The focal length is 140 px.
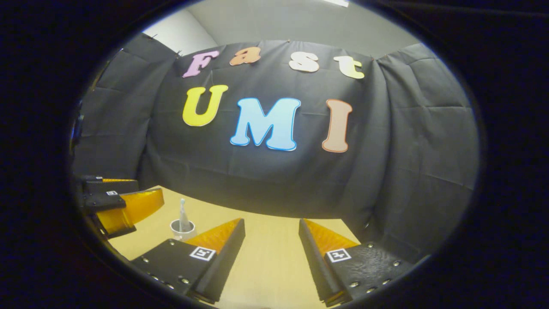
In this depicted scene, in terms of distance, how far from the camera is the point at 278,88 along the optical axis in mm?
686

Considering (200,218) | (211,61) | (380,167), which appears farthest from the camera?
(211,61)

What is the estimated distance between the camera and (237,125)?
0.702 meters

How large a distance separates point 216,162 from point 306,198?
1.778 feet

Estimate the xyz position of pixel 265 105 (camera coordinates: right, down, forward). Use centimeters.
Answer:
(-5.2, -32.4, 68.9)

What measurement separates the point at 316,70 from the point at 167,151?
3.787 feet

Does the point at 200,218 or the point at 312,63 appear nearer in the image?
the point at 200,218

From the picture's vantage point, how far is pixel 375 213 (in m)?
0.597

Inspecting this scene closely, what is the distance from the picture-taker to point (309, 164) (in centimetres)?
68.1

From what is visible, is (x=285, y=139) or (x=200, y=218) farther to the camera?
(x=285, y=139)

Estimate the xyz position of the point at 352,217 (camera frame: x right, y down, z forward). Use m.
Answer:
(0.470, 0.406, 0.667)

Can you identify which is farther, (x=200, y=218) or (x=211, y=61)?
(x=211, y=61)

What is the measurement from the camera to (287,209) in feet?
2.308

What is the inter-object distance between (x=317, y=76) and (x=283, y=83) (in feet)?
0.726

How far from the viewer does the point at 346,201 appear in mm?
677

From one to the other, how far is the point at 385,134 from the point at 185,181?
4.181 ft

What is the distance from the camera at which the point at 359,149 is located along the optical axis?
64.9cm

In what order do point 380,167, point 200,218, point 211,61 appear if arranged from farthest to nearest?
point 211,61, point 380,167, point 200,218

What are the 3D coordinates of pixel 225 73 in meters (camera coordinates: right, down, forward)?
(-0.335, -0.647, 0.707)

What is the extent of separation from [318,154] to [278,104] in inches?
14.21

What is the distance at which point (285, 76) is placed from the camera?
68.4 centimetres

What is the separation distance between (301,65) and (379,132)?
68.2cm

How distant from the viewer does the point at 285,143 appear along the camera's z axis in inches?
26.67
